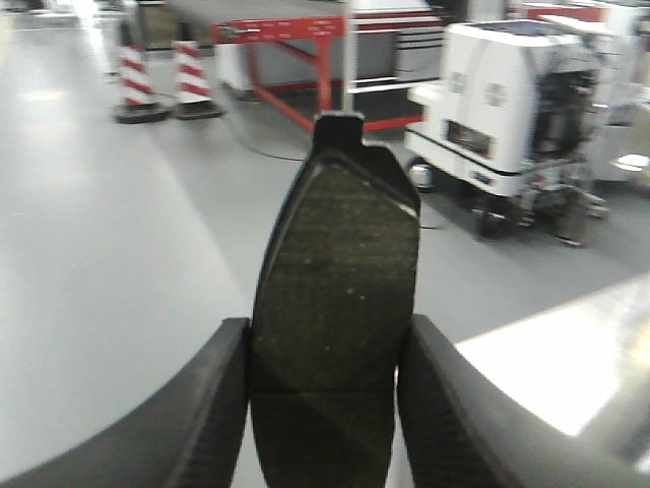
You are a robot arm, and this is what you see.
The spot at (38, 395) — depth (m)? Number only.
1.44
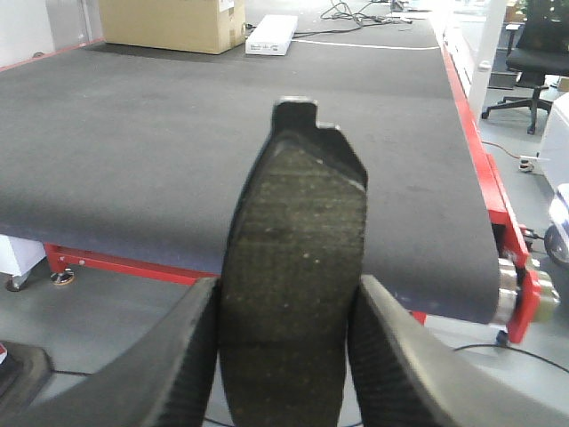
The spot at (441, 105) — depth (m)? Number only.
1.06
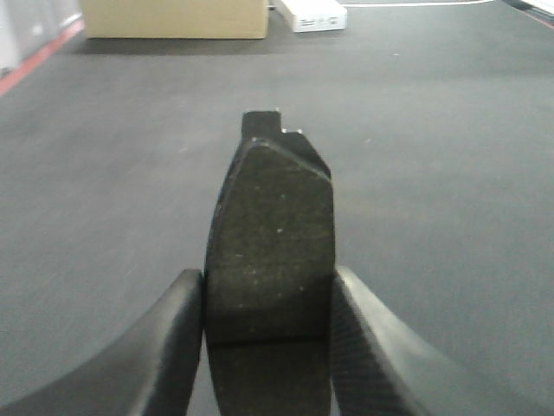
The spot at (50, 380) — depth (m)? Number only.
0.34
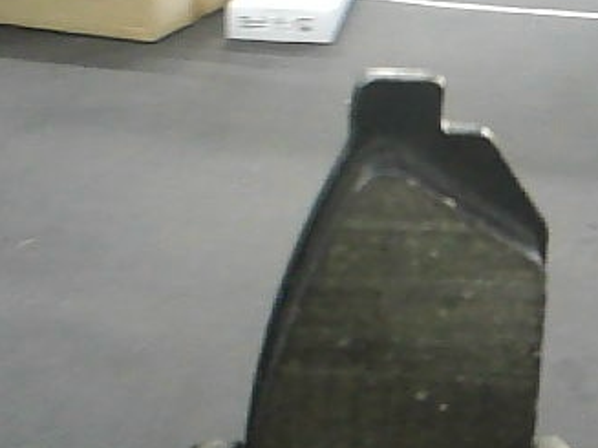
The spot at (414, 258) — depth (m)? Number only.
0.12
